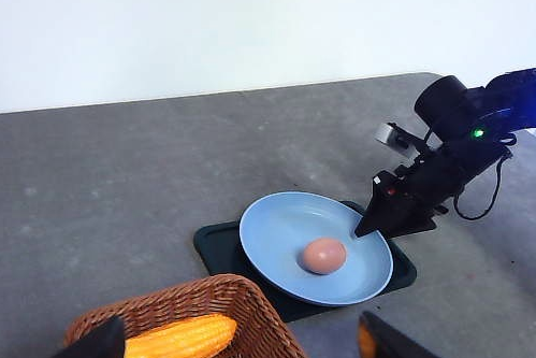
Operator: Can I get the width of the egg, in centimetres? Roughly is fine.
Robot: About 6 centimetres.
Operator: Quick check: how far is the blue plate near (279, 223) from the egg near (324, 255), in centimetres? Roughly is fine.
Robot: Close to 10 centimetres.
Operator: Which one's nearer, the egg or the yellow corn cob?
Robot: Should be the yellow corn cob.
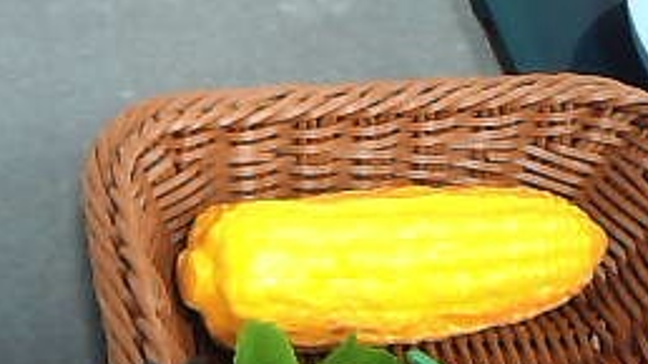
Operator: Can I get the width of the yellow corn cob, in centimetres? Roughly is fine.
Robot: About 4 centimetres.
